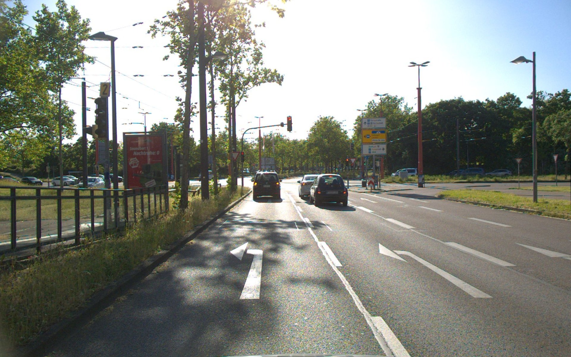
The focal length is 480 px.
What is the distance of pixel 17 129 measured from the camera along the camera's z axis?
47146mm

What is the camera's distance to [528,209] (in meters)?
19.2

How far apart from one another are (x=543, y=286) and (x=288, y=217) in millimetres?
11470

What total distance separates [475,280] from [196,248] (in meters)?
5.52

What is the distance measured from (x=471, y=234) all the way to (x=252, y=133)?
35521 millimetres

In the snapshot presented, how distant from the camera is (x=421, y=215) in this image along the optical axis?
60.6 ft

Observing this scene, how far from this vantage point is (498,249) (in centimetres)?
1029

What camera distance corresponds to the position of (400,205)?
2383 centimetres

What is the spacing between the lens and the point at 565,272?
776cm

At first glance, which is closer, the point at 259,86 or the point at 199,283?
the point at 199,283

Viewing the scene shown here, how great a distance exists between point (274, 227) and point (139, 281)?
794 cm

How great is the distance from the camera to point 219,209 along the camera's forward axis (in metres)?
18.5

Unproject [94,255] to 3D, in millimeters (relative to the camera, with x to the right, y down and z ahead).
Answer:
(-3194, 1249, 7822)

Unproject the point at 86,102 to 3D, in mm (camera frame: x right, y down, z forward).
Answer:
(-16069, -5475, 37958)

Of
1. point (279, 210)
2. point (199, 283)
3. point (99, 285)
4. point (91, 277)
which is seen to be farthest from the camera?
point (279, 210)

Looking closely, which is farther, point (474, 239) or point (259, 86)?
point (259, 86)

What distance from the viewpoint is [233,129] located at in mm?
35868

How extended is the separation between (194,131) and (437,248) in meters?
8.31

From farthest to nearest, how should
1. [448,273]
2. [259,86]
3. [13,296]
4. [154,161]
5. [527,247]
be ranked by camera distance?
[259,86] > [154,161] > [527,247] > [448,273] > [13,296]

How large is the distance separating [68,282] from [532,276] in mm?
6625

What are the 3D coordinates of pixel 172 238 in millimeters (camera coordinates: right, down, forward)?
(-2419, 1230, 9910)

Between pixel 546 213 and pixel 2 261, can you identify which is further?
pixel 546 213

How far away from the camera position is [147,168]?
628 inches
